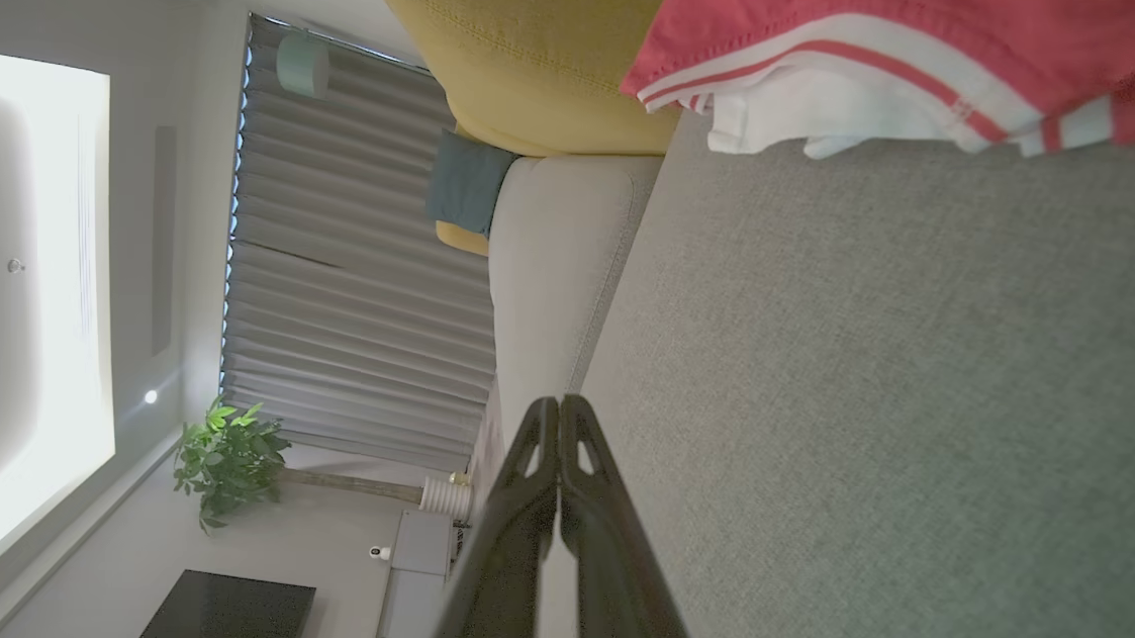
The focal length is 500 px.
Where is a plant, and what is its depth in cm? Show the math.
Location: (228, 462)
Edges: (207, 413), (248, 501)
Size in the image = √((248 - 207)² + (501 - 413)²) = 97 px
Real size ≈ 65.9 cm
Depth = focal length × real size / size in the image = 500 × 65.9 / 97 = 339.7 cm
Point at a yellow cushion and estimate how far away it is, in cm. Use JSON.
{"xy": [530, 35], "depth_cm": 45.6}
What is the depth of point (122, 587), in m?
2.618
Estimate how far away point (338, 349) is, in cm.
388.9
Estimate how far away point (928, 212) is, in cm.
14.6
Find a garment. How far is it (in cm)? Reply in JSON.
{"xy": [1002, 46], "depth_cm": 10.9}
